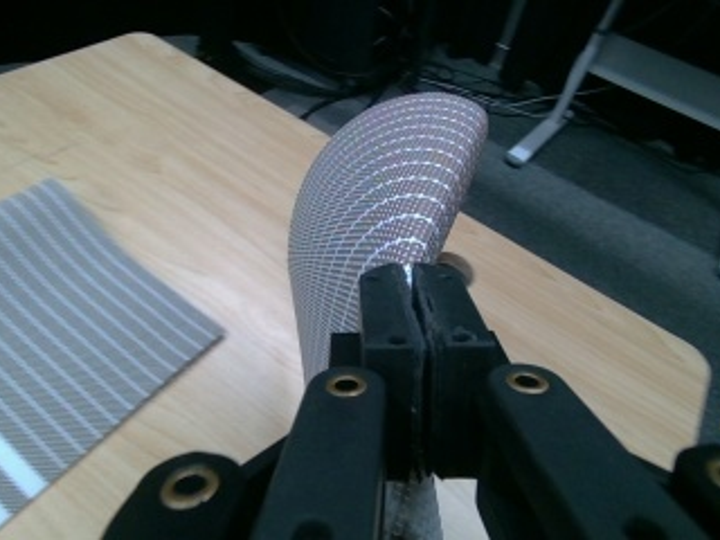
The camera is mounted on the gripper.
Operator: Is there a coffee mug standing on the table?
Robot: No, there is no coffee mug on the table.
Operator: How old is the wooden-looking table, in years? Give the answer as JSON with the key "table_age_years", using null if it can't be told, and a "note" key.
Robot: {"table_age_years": null, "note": "The table's age can't be told from the photo."}
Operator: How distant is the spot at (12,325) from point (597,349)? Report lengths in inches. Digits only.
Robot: 19.2
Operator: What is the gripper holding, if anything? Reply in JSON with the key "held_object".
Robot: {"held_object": "a bent grey woven sheet with white lines"}
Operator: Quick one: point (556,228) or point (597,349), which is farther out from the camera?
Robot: point (556,228)
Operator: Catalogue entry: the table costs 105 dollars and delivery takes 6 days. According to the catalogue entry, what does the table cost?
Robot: 105 dollars
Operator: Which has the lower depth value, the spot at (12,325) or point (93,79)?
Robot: spot at (12,325)
